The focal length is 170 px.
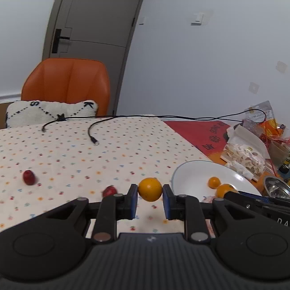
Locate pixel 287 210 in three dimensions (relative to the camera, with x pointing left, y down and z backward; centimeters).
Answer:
(-13.8, 6.3, -10.6)

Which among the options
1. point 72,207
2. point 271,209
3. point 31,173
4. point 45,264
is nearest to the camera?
point 45,264

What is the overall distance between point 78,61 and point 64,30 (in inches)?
30.47

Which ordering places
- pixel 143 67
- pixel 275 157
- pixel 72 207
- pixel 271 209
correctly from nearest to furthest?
pixel 72 207 < pixel 271 209 < pixel 275 157 < pixel 143 67

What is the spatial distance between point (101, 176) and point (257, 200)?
252 mm

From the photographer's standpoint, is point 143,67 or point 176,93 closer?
point 176,93

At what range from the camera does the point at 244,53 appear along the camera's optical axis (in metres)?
0.69

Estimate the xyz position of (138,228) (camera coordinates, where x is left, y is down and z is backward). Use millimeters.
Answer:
(10, 119, -218)

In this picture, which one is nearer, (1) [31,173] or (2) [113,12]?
(1) [31,173]

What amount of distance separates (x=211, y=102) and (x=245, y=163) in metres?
0.62

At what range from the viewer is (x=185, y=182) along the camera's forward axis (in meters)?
0.30

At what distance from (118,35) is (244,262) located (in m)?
1.85

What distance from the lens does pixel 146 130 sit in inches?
20.03

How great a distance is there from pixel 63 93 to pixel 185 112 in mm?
786

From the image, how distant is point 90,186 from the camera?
266 millimetres

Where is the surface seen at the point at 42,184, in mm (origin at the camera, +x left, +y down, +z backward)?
(176, 65, -237)

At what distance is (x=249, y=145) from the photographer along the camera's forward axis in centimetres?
40.8

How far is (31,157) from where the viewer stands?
28.2 centimetres

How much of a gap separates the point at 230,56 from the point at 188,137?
635 millimetres

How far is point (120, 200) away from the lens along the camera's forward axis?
0.11 m

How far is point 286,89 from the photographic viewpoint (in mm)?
546

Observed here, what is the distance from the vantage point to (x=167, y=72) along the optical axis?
47.07 inches

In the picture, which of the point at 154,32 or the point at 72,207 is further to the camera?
the point at 154,32
